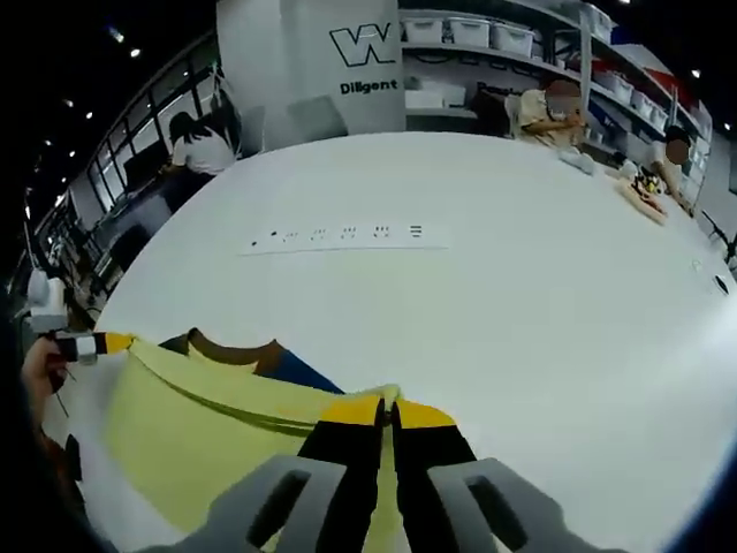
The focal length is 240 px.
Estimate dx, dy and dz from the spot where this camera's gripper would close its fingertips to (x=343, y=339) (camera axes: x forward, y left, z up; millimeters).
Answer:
(74, 44, 12)

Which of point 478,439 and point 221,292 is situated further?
point 221,292

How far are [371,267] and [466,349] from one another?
12.9 centimetres

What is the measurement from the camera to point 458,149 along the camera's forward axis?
0.53m

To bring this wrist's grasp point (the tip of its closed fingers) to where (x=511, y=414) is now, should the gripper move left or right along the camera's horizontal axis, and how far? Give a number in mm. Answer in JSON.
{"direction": "right", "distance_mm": 84}

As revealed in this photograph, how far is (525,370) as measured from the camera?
6.44 inches

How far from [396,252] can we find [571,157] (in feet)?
2.29

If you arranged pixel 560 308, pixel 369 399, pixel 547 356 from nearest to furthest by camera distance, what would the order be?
pixel 369 399
pixel 547 356
pixel 560 308

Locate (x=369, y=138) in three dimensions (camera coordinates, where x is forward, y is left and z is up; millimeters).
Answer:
(642, 40, 459)

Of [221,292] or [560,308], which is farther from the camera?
[221,292]

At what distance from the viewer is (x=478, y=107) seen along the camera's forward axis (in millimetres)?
1339

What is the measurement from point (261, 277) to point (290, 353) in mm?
119

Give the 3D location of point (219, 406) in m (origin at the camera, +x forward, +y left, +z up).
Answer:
(0.154, 0.138, -0.099)

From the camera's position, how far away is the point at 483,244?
0.875ft

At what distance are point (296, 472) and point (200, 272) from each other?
1.151 ft

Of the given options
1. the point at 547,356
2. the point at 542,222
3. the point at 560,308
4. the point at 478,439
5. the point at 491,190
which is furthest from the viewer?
the point at 491,190

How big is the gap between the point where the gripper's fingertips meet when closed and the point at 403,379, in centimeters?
4.8

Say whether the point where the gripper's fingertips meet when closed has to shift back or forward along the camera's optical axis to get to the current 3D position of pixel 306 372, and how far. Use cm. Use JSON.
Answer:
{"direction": "forward", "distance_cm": 5.2}

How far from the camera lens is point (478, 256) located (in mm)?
255

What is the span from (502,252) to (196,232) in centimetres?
54.4

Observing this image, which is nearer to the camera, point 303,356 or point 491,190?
point 303,356

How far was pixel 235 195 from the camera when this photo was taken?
1.563 ft

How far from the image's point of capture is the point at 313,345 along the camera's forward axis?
0.656 feet

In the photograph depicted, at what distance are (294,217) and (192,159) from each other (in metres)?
1.58

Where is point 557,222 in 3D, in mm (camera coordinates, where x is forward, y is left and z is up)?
(292, -270, 101)

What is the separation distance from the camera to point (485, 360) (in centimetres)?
17.6

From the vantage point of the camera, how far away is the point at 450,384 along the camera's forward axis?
0.546ft
